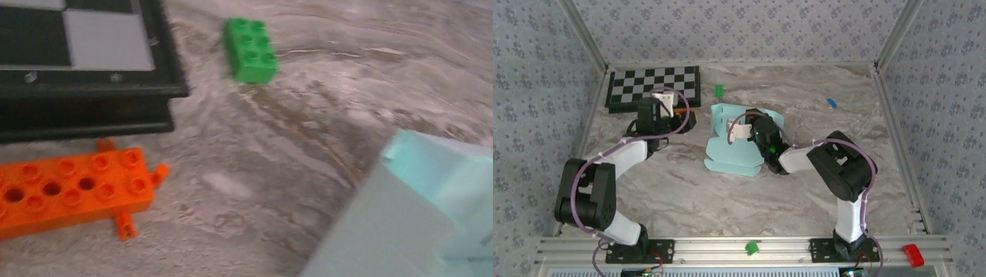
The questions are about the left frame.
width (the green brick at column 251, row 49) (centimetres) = 3.5
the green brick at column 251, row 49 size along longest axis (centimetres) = 5.4
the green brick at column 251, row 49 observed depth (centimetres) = 27.2
